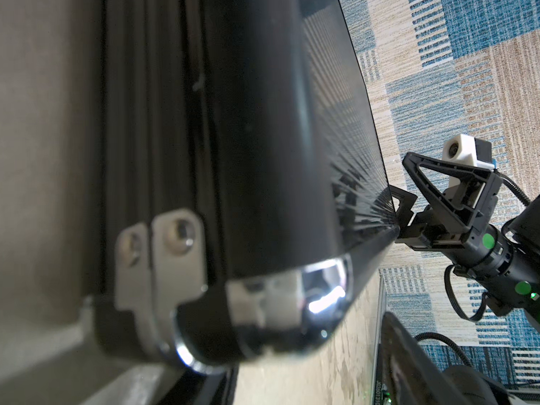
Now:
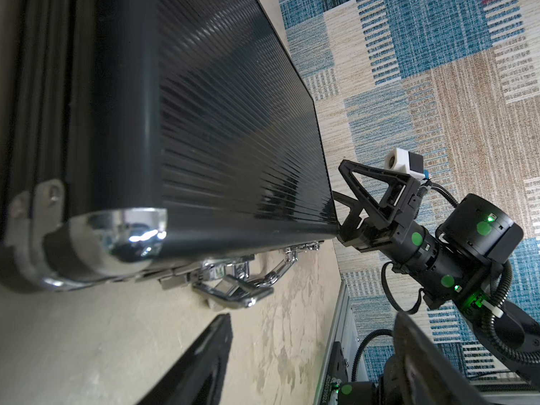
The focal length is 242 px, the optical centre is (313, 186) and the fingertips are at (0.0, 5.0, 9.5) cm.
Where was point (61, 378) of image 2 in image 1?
out of view
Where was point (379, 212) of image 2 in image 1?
[454, 214]
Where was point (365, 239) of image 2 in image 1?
[425, 240]
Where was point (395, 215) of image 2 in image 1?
[474, 219]
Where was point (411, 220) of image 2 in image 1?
[487, 222]
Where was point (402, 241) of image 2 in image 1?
[477, 247]
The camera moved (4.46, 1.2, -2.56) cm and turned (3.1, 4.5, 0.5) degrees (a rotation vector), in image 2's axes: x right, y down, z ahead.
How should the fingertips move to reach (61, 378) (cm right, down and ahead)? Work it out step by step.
Match in image 1: out of view, so can't triangulate
Estimated depth ≈ 9.0 cm
Right of the camera ≈ -9.4 cm
Down from the camera ≈ 6.7 cm
From the fingertips = (right, down, depth) - fingertips = (-9.4, 6.7, 9.0) - (0.0, 5.0, 9.5) = (-9.4, 1.7, -0.5) cm
Is that point where the fingertips would close? no
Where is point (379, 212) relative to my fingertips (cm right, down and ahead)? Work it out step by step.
Match in image 1: (454, 214)
Lens distortion: small
Corrected for the turn = (454, 214) rotated by (-3.1, -4.5, -0.5) degrees = (431, 225)
Disparity in x = 431 - 379 = 52 px
Pixels from centre = 431 - 313 = 118 px
Depth = (focal length × move right - pixels from centre × move ahead) / disparity = (242 × 4.46 - 118 × (-2.56)) / 52 = (1079.32 - (-302.08)) / 52 = 1381.4 / 52 = 26.6 cm
Right of the camera ≈ 7.3 cm
Down from the camera ≈ 2.7 cm
From the fingertips = (right, down, depth) - fingertips = (7.3, 2.7, 26.6) - (0.0, 5.0, 9.5) = (7.3, -2.3, 17.1) cm
Is that point where the fingertips would close? no
